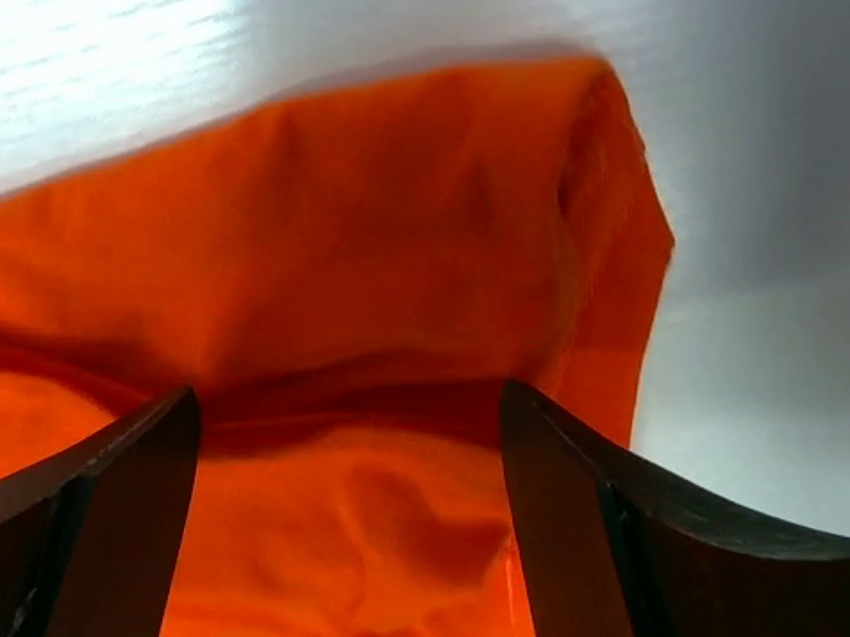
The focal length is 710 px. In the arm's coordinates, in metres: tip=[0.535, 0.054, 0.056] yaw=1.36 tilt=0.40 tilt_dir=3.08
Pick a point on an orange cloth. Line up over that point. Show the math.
Orange cloth: pixel (340, 261)
Going straight down, the gripper lands at: (353, 367)
Offset right in the image ≈ -0.003 m
Offset up in the image ≈ 0.026 m
Image right, in the arm's axes = (cos(yaw), sin(yaw)) = (cos(1.36), sin(1.36)) = (0.209, 0.978)
Image up, in the arm's axes = (-sin(yaw), cos(yaw)) = (-0.978, 0.209)
Move = offset right * image right + offset up * image up = -0.003 * (0.209, 0.978) + 0.026 * (-0.978, 0.209) = (-0.026, 0.002) m
Goal = tip + move = (0.535, 0.054) + (-0.026, 0.002) = (0.509, 0.056) m
Distance to move = sqrt((-0.026)^2 + 0.002^2) = 0.026 m
Already lined up (within 0.02 m)? 0.026 >= 0.02, so no
